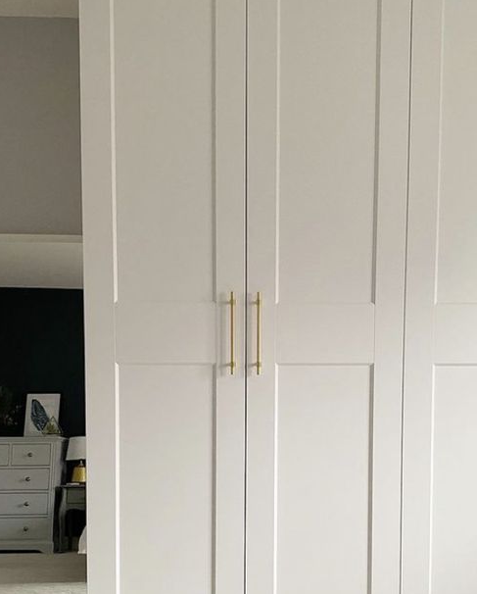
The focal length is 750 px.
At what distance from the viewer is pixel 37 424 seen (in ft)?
9.72

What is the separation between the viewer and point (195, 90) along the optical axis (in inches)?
95.3

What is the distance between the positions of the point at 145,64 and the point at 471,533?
1851mm

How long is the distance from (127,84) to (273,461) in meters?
1.29

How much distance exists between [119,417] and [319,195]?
0.96 metres

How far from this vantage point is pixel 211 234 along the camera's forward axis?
241 centimetres

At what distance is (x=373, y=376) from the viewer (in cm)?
240

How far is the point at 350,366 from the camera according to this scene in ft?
7.90

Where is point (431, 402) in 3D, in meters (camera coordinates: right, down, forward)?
(0.63, 0.34, 2.40)

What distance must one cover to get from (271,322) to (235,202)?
1.31 feet

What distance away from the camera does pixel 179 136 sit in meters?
2.42

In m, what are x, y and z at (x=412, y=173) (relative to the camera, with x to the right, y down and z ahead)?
(0.56, -0.39, 2.41)

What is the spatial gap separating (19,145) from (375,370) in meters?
1.72

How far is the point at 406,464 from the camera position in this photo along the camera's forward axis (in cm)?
240

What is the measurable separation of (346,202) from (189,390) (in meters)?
0.79

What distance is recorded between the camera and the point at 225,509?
240 cm

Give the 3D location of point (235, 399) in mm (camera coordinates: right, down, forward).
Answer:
(-9, 332, 2402)

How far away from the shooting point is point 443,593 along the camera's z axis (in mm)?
2407
